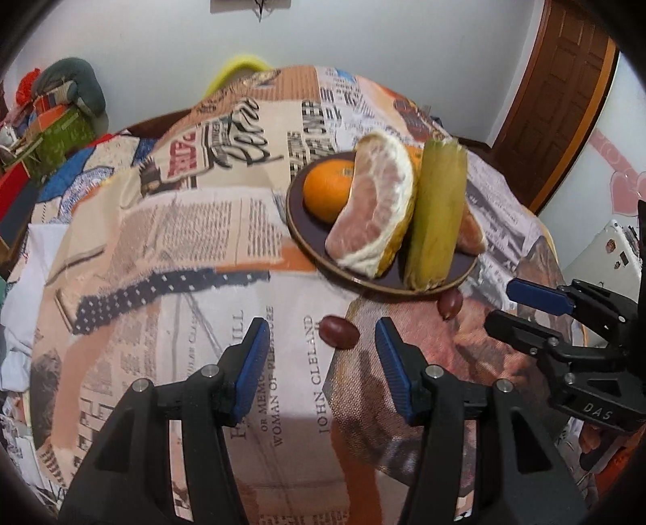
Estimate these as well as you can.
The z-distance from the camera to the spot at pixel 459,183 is 0.149 metres.
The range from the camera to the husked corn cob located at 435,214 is 0.155 metres.
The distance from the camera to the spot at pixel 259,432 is 0.113 metres.
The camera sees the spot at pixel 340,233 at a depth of 0.182 metres.
